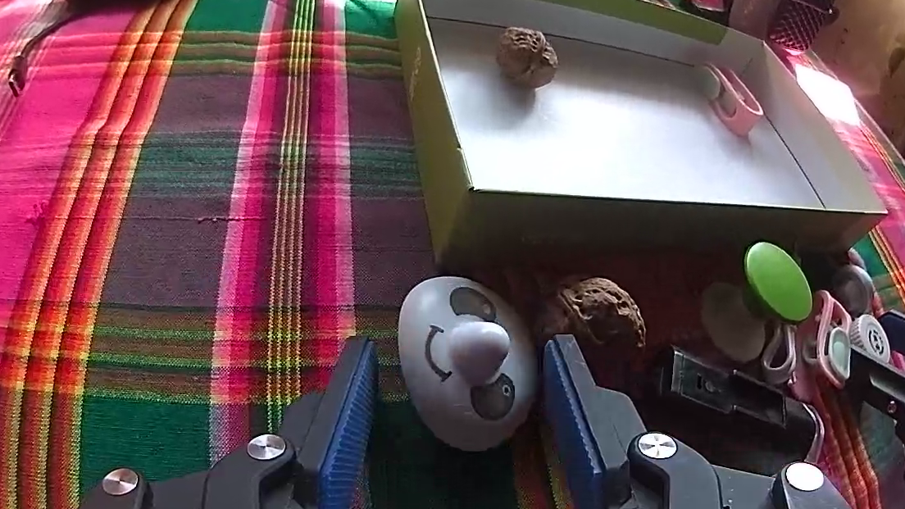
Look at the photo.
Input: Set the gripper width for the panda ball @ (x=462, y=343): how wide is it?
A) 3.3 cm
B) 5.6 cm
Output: A)
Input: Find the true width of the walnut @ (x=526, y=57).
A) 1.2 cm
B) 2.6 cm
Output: B)
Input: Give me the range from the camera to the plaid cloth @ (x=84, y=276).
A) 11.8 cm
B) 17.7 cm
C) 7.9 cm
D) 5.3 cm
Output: A)
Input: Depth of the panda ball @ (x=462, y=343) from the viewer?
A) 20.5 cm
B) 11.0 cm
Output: B)
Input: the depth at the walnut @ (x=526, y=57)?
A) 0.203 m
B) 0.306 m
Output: A)
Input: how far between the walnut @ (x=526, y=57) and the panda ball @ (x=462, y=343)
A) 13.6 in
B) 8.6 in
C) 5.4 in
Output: C)
